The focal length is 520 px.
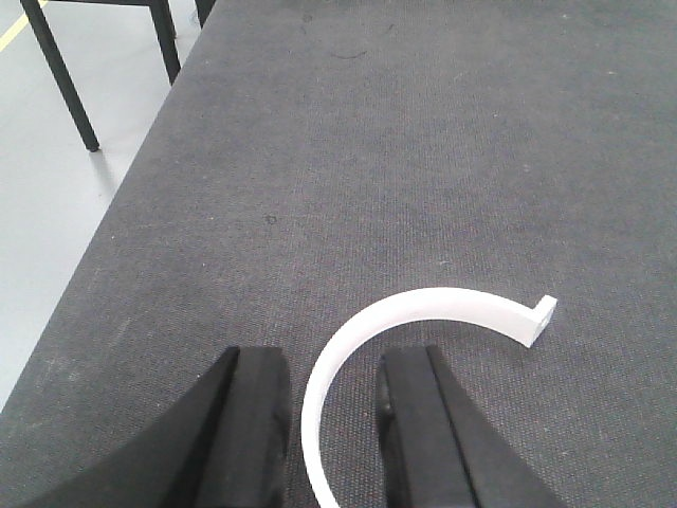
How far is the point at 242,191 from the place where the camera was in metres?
0.422

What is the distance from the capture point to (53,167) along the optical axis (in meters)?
1.676

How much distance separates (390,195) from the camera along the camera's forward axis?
0.412m

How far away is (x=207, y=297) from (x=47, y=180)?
1.518 meters

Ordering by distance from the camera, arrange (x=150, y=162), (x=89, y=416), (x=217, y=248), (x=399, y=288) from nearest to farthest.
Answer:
(x=89, y=416) → (x=399, y=288) → (x=217, y=248) → (x=150, y=162)

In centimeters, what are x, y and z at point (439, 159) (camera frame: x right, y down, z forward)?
(9.5, -5.8, 44.1)

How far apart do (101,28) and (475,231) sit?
2.394m

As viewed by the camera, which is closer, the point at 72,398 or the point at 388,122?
the point at 72,398

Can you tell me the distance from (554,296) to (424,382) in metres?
0.287

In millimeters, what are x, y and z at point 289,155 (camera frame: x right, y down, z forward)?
(-32, -63, 450)

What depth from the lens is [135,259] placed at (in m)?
0.377

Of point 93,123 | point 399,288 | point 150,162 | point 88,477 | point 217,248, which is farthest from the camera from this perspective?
point 93,123

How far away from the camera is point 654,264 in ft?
1.181

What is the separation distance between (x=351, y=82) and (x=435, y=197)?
0.179m

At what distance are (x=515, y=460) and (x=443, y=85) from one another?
1.594 ft

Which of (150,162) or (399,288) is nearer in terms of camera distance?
(399,288)

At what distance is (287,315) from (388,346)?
0.068m

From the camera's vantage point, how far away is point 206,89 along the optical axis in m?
0.527

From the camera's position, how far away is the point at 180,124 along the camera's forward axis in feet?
1.602

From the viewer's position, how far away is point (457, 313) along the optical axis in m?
0.328

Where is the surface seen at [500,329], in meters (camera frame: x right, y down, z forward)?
(0.107, 0.062, 0.323)

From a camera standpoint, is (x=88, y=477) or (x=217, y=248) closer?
(x=88, y=477)

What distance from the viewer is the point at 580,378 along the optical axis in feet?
0.997
